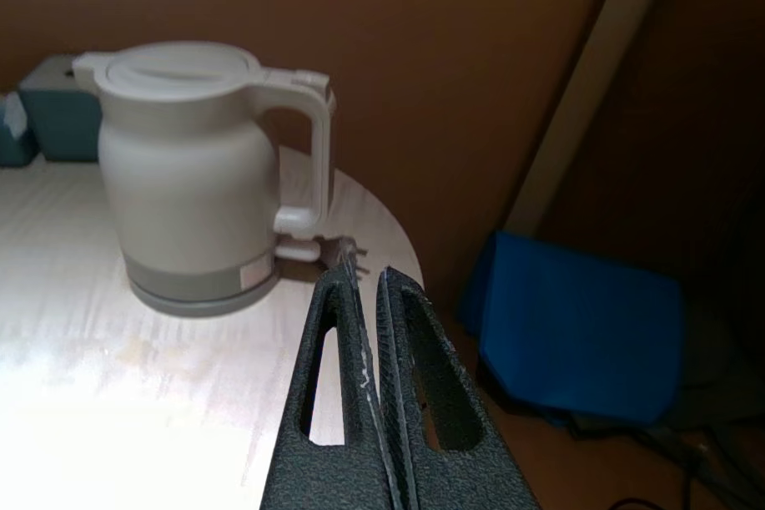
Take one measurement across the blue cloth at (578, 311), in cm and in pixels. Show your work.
True size: about 21.9 cm
Edge pixels: (552, 408), (593, 257)
Size in the image = sqrt((593 - 552)^2 + (408 - 257)^2) = 156 px
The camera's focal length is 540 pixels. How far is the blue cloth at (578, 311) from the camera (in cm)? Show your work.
Distance = focal length * true size / size in the image = 540 * 21.9 / 156 = 75.8 cm
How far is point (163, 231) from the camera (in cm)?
37.0
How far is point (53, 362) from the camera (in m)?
0.377
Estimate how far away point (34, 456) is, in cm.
33.2
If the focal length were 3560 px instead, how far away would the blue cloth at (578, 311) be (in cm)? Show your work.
Distance = focal length * true size / size in the image = 3560 * 21.9 / 156 = 499.8 cm
